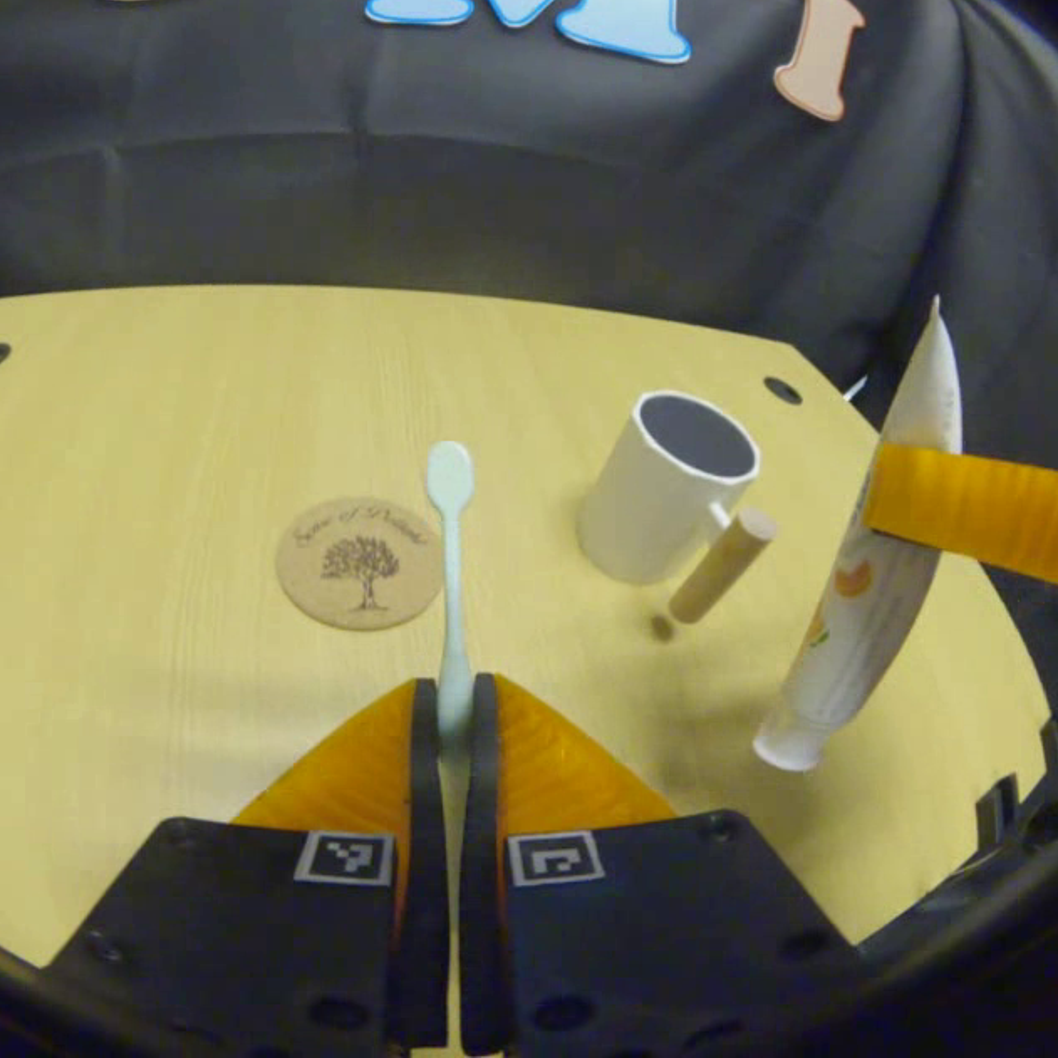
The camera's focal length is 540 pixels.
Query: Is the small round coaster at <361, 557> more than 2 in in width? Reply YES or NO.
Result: YES
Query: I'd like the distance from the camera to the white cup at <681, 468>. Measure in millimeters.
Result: 263 mm
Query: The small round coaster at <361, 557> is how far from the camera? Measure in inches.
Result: 11.8 in
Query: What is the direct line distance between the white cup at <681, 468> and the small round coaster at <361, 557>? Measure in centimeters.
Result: 18.5 cm
